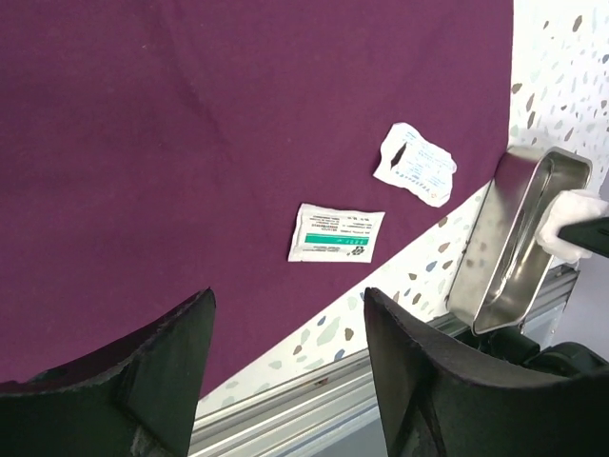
The breadth of the white packet seen at (x=328, y=235) is about 4.5 cm.
Comparing the maroon cloth and the white packet seen at (x=328, y=235), the smaller distance from the camera belongs to the maroon cloth.
